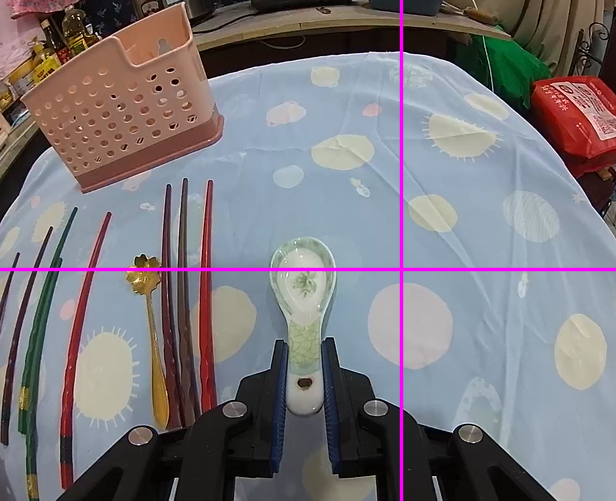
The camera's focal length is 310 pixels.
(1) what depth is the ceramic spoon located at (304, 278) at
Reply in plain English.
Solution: Looking through the camera, the ceramic spoon located at (304, 278) is about 0.152 metres away.
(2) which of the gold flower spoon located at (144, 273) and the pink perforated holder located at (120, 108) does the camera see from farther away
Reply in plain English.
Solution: Between the gold flower spoon located at (144, 273) and the pink perforated holder located at (120, 108), the more distant from the lens is the pink perforated holder.
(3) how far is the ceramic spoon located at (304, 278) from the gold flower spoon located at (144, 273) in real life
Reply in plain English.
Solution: The real-world distance between the gold flower spoon located at (144, 273) and the ceramic spoon located at (304, 278) is approximately 0.117 metres.
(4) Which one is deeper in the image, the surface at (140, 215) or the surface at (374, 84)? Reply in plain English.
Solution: Of the surface at (374, 84) and the surface at (140, 215), the more distant from the viewpoint is the surface at (374, 84).
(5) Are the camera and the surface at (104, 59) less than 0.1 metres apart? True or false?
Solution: false
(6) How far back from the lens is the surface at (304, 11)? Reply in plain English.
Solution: The surface at (304, 11) is at a depth of 0.580 metres.
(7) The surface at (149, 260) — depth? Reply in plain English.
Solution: The distance between the camera and the surface at (149, 260) comes out to 0.194 metres.
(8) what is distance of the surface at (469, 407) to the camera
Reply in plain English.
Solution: The camera sees the surface at (469, 407) at a depth of 0.122 metres.
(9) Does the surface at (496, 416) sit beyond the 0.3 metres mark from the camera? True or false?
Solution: false
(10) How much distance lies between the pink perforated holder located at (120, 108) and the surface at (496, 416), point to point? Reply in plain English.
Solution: The real-world distance between the pink perforated holder located at (120, 108) and the surface at (496, 416) is approximately 0.363 metres.
